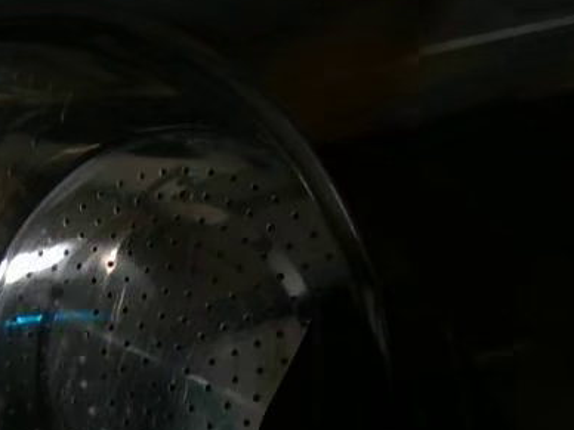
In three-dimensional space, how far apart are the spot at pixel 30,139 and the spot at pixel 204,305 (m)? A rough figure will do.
~0.06 m
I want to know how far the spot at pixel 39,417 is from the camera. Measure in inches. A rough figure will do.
~7 in
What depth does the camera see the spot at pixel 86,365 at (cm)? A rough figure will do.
~17 cm
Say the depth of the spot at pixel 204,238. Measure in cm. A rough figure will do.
~16 cm
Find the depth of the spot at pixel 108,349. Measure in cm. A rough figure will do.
~17 cm
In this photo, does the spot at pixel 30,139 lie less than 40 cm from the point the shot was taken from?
Yes
